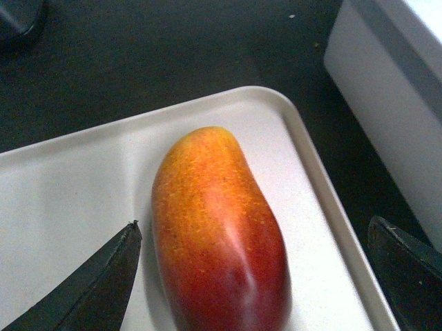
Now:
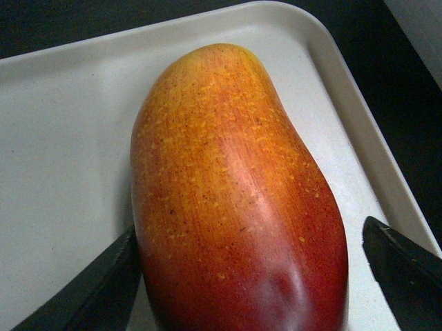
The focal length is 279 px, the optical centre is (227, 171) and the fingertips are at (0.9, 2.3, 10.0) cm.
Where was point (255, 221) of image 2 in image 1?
[220, 239]
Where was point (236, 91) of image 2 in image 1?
[211, 161]
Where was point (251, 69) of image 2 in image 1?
[222, 145]
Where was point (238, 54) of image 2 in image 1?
[215, 135]
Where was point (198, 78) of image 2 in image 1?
[189, 155]
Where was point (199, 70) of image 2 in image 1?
[190, 150]
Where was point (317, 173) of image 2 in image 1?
[265, 208]
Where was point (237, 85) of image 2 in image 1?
[212, 157]
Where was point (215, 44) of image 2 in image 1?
[202, 128]
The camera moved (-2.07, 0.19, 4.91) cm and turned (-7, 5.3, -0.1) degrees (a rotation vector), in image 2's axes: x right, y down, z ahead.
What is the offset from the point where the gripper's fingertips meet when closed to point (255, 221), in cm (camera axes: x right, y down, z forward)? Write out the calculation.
Match in image 1: (220, 239)
Lens distortion: small
Corrected for the turn = (220, 239) rotated by (7, -5.3, 0.1) degrees = (194, 204)
Disparity in x = 194 - 255 = -61 px
Pixels from centre = 194 - 227 = -33 px
Depth = (focal length · move right - pixels from centre · move ahead) / disparity = (279 · (-2.07) - (-33) · 4.91) / (-61) = (-577.53 - (-162.03)) / (-61) = -415.5 / (-61) = 6.8 cm
Right of the camera = (x - centre x) · depth / focal length = (255 - 227) · 6.8 / 279 = 0.7 cm
Down from the camera = (y - centre y) · depth / focal length = (221 - 171) · 6.8 / 279 = 1.2 cm
From the fingertips = (right, down, depth) - fingertips = (0.7, 1.2, 6.8) - (0.9, 2.3, 10.0) = (-0.2, -1.1, -3.2) cm
Between the fingers? no
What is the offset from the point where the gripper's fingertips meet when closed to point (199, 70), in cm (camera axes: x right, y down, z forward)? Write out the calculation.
Match in image 1: (190, 150)
Lens distortion: small
Corrected for the turn = (190, 150) rotated by (7, -5.3, 0.1) degrees = (163, 114)
Disparity in y = 114 - 70 = 44 px
Pixels from centre = 114 - 171 = -57 px
Depth = (focal length · move down - pixels from centre · move ahead) / disparity = (279 · 0.19 - (-57) · 4.91) / 44 = (53.01 - (-279.87)) / 44 = 332.88 / 44 = 7.6 cm
Right of the camera = (x - centre x) · depth / focal length = (199 - 227) · 7.6 / 279 = -0.8 cm
Down from the camera = (y - centre y) · depth / focal length = (70 - 171) · 7.6 / 279 = -2.8 cm
From the fingertips = (right, down, depth) - fingertips = (-0.8, -2.8, 7.6) - (0.9, 2.3, 10.0) = (-1.7, -5.1, -2.4) cm
Between the fingers? no
